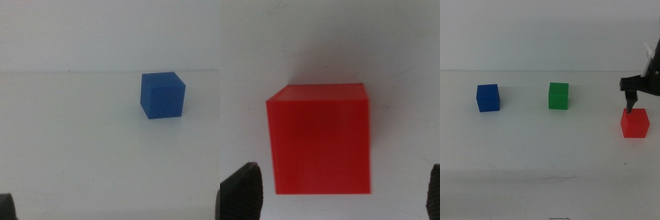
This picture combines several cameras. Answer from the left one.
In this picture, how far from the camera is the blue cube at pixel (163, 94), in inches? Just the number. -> 18.2
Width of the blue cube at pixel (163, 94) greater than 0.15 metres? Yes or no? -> No.
